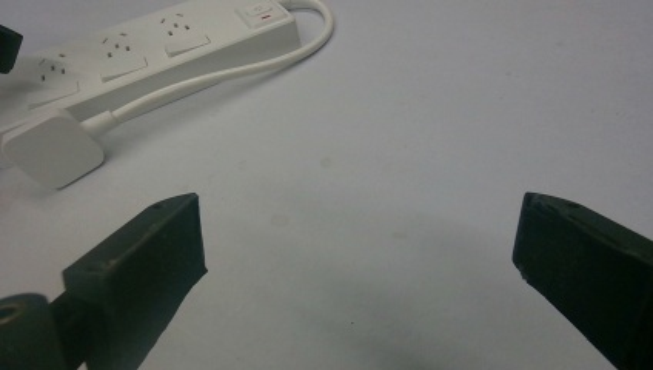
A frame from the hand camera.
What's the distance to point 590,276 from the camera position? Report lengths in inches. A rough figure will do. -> 3 inches
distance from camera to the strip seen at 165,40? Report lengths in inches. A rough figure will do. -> 9 inches
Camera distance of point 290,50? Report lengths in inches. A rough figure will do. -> 10 inches
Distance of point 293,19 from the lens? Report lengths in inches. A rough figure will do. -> 9 inches
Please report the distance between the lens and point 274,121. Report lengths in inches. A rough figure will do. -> 8 inches
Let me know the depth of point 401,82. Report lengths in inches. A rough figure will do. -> 9 inches
